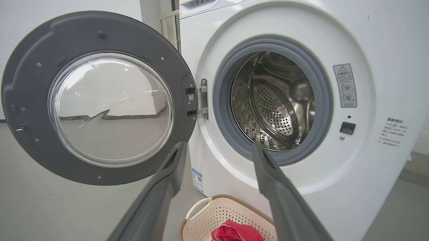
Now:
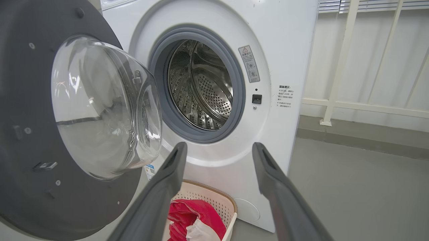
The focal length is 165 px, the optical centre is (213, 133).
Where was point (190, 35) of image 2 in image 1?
[273, 47]
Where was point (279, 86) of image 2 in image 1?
[387, 119]
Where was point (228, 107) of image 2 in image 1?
[287, 123]
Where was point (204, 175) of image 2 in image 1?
[256, 198]
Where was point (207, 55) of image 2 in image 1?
[273, 66]
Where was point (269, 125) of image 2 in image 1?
[360, 162]
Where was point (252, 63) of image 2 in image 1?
[350, 85]
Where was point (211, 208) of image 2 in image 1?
[260, 237]
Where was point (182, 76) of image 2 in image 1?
[241, 86]
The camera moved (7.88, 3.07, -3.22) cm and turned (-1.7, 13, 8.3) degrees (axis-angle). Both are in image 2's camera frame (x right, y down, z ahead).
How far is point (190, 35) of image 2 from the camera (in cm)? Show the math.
Match in image 1: (273, 47)
Lens distortion: small
Without the rotation = (273, 47) rotated by (1.7, -13, -8.3) degrees = (221, 40)
Parallax in x = 221 - 190 = 31 px
Pixels from centre = 221 - 213 = 8 px
Depth = (focal length * move right - pixels from centre * move ahead) / parallax = (165 * 7.88 - 8 * (-3.22)) / 31 = (1300.2 - (-25.76)) / 31 = 1325.96 / 31 = 42.8 cm
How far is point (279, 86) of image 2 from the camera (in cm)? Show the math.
Match in image 1: (387, 119)
Lens distortion: too large to triangulate
Depth by eye ≈ 35.5 cm
